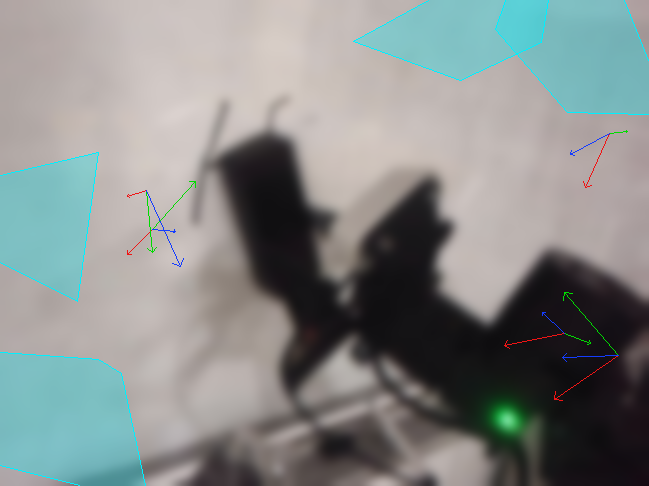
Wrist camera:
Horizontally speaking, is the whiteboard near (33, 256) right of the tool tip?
No
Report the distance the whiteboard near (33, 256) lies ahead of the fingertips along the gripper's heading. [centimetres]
21.9 cm
